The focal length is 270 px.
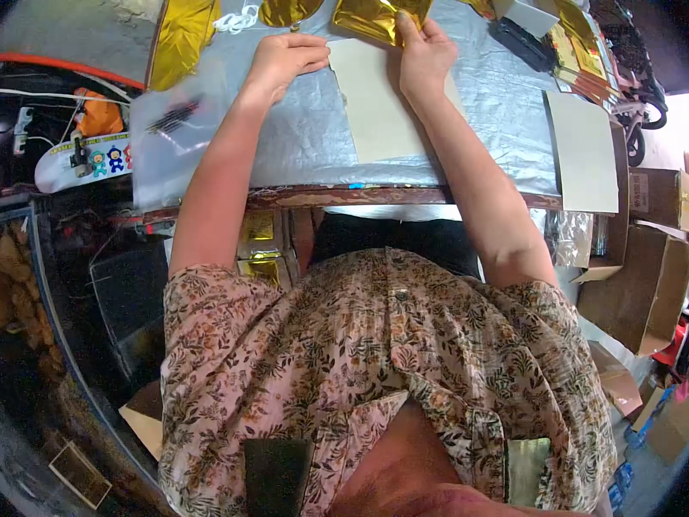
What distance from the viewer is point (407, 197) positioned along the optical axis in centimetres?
33.3

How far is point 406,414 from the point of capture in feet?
0.575

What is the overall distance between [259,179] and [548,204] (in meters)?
0.433

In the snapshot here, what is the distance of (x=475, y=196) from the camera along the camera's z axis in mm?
268

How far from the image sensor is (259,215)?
3.046 ft

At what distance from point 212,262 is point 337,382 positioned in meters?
0.188

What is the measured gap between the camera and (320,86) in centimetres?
32.2

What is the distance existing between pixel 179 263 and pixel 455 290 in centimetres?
30.0

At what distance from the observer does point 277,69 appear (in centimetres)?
24.4

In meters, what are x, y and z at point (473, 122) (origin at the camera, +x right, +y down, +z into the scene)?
(0.186, -0.191, 0.309)

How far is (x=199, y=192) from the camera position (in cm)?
25.0

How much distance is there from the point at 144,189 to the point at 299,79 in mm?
326

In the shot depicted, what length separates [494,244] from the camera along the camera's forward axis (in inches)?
10.27

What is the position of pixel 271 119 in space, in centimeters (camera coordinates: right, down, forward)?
(-10.5, -20.6, 34.3)

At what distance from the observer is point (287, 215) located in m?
0.893

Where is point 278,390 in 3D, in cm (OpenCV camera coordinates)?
(-5.3, 10.8, 19.3)

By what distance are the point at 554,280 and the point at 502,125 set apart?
0.755ft
